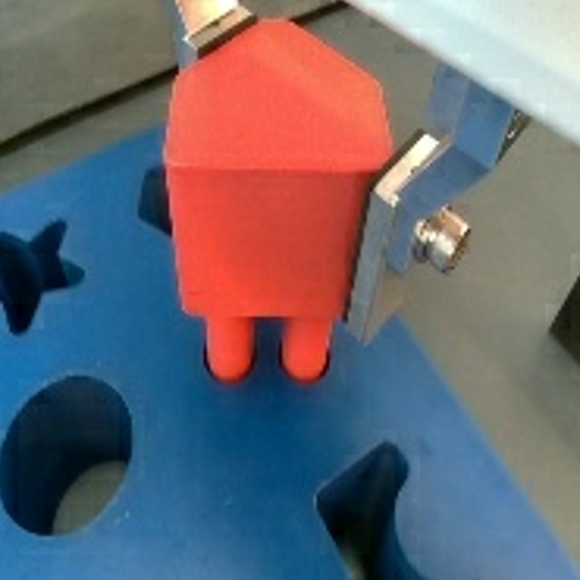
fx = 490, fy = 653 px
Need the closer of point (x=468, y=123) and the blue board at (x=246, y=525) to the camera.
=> Point (x=468, y=123).
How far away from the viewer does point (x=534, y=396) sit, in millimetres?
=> 228 millimetres.
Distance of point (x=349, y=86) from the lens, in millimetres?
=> 129 millimetres.
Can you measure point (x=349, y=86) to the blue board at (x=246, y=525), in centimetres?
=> 9.6 centimetres.
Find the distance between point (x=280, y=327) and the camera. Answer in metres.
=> 0.178 metres.
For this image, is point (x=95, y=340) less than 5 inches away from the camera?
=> No.
